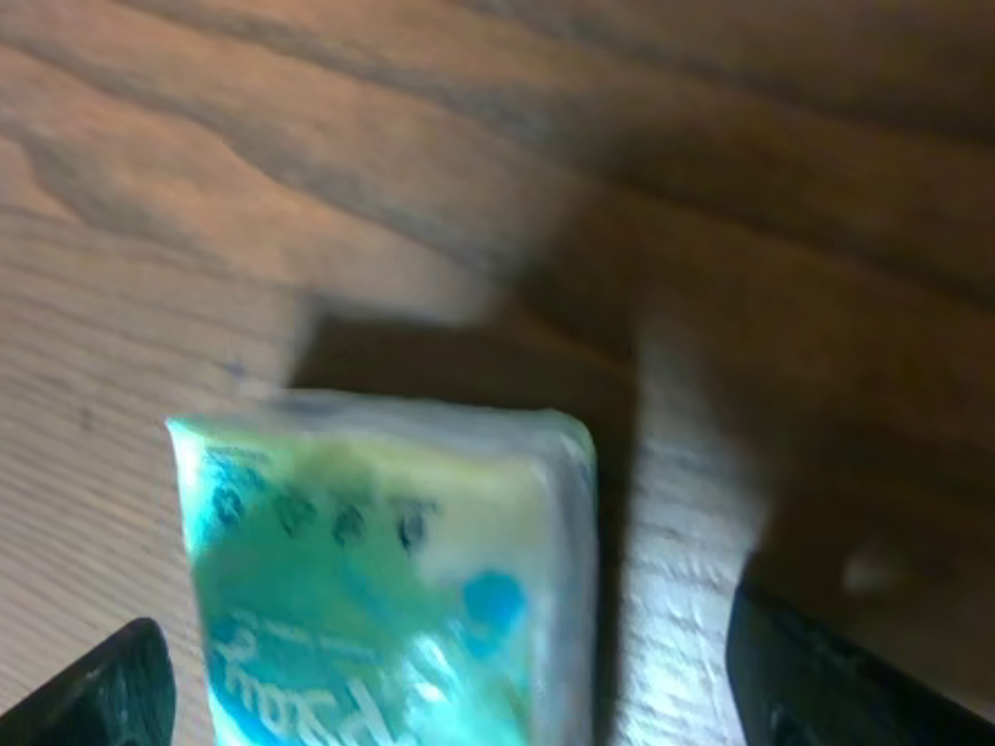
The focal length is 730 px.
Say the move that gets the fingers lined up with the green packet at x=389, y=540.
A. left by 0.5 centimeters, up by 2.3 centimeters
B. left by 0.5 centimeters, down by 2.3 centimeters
A. left by 0.5 centimeters, up by 2.3 centimeters
